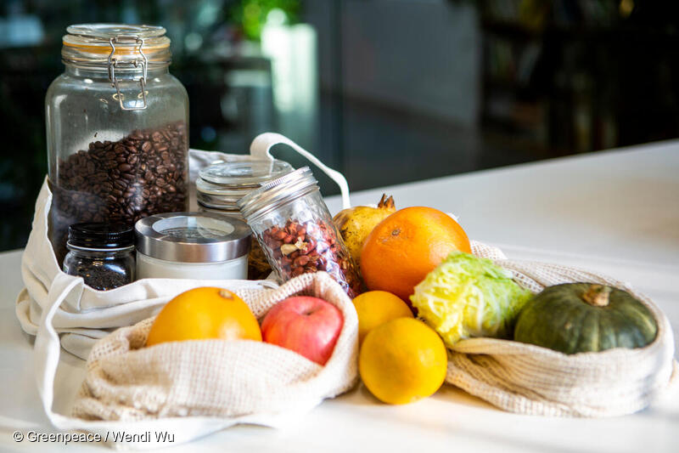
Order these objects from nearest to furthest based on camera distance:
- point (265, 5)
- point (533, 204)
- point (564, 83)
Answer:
point (533, 204), point (265, 5), point (564, 83)

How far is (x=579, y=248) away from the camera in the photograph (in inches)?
44.2

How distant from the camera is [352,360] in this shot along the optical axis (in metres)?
0.65

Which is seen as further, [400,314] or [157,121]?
[157,121]

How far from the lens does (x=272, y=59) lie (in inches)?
129

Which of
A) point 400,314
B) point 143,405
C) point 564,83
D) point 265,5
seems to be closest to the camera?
point 143,405

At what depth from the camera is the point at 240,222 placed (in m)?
0.80

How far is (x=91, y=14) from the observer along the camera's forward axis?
2.79 m

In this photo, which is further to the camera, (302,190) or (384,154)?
(384,154)

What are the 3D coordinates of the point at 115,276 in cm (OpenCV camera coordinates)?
(-23, 5, 77)

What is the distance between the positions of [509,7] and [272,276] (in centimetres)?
354

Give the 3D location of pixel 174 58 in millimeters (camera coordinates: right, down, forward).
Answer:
(-667, -679, 2998)

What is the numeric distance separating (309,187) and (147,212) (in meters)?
0.21

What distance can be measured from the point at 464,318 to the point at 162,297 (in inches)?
11.4

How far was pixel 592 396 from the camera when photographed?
2.02ft

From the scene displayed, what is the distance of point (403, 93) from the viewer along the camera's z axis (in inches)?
153

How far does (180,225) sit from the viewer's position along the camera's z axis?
0.80m

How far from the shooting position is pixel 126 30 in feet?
2.80

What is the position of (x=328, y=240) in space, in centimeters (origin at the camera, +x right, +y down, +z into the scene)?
(-1, 2, 77)

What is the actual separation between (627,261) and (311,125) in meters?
2.57

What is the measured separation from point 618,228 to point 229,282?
0.75m

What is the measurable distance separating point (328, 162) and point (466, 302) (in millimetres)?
2978

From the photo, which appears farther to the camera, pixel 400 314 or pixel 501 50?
pixel 501 50
